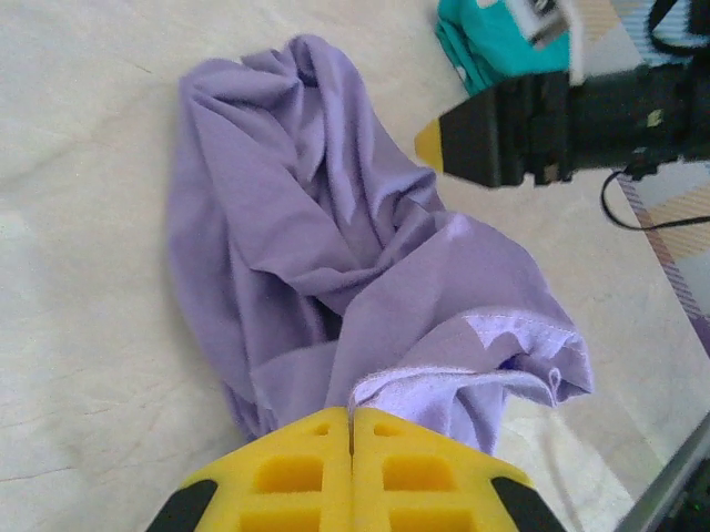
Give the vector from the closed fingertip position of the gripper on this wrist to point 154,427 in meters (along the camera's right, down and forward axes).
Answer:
(-0.101, 0.048, 0.131)

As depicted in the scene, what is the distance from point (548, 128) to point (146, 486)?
0.28 metres

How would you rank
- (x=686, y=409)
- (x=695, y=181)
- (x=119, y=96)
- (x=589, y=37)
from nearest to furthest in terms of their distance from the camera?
(x=119, y=96)
(x=686, y=409)
(x=695, y=181)
(x=589, y=37)

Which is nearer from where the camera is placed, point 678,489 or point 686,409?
point 678,489

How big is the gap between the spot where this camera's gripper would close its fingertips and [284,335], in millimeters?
156

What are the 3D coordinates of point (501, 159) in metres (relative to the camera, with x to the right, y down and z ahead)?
(0.091, -0.064, 0.257)

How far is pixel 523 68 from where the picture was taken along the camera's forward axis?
45.5 centimetres

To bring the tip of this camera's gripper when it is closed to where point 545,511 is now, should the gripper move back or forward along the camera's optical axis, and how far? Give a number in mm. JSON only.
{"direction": "back", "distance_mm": 37}

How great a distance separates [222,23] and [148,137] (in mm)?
130

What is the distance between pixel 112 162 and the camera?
0.26 meters

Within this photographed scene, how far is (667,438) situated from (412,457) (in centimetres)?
52.1

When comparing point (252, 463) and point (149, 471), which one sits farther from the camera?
point (149, 471)

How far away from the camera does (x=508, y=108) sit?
24.8 cm

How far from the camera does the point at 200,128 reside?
0.24 m

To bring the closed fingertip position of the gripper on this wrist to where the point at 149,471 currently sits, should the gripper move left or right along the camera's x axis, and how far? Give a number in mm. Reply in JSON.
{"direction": "left", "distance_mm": 100}

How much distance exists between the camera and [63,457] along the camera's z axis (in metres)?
0.20

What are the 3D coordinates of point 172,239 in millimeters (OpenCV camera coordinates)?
(-99, -16, 245)

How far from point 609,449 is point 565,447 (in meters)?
0.06

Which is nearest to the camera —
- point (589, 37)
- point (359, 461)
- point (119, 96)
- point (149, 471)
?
point (359, 461)

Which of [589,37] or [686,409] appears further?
[589,37]

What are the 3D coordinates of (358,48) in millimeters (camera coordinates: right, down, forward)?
(10, -211, 416)

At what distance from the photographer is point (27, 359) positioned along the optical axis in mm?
207

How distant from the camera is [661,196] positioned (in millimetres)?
634

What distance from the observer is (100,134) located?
0.26 m

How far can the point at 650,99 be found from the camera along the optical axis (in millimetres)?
228

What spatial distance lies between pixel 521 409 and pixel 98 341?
0.32 meters

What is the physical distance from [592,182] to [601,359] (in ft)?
0.81
